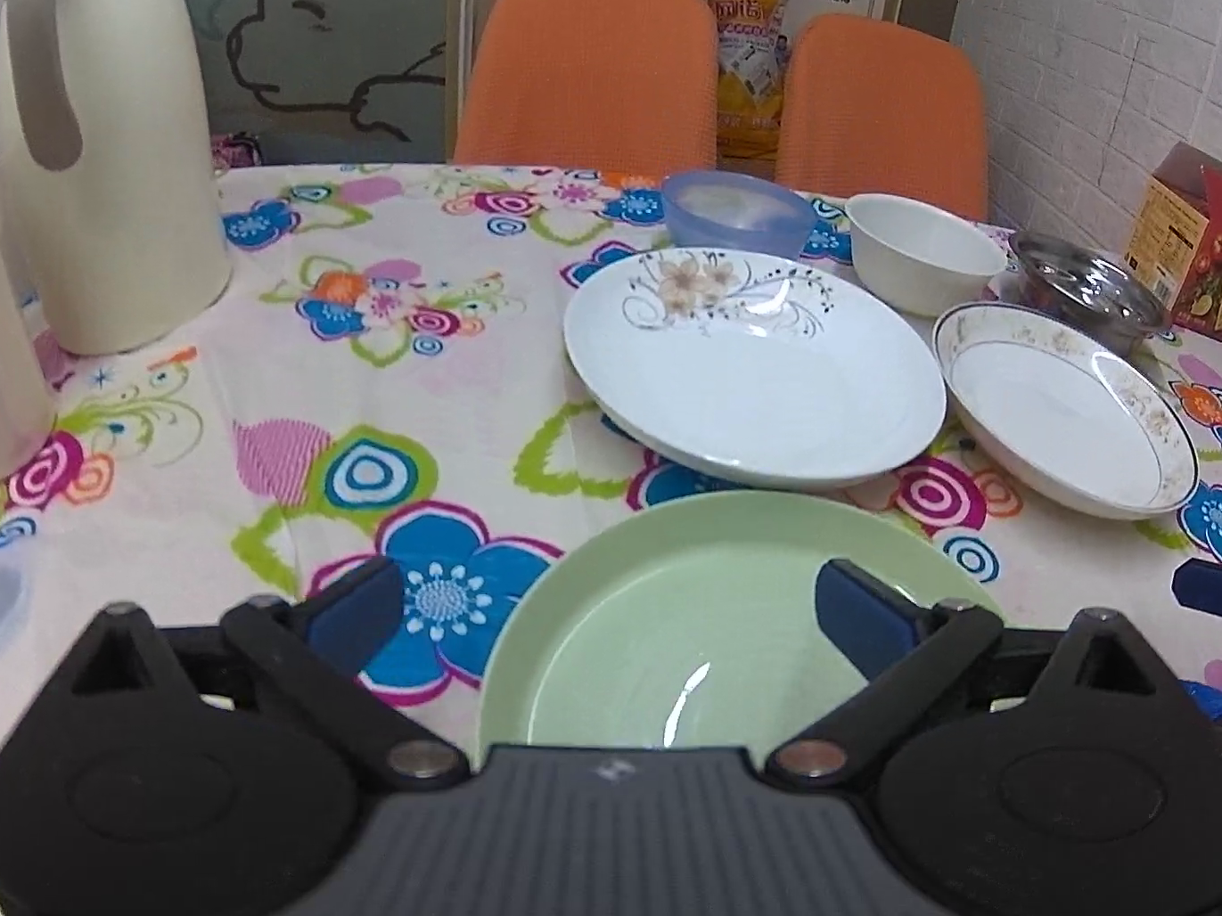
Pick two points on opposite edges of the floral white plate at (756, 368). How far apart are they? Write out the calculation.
True size ≈ 17.3 cm
Edges: (564, 325), (944, 413)
Size in the image = √((944 − 564)² + (413 − 325)²) = 390 px
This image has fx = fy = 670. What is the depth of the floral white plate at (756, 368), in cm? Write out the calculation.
Distance = focal length × true size ÷ size in the image = 670 × 17.3 ÷ 390 = 29.7 cm
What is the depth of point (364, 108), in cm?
134.7
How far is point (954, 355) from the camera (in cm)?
33.7
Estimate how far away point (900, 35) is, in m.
0.86
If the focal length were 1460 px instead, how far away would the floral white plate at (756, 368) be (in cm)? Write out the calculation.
Distance = focal length × true size ÷ size in the image = 1460 × 17.3 ÷ 390 = 64.8 cm
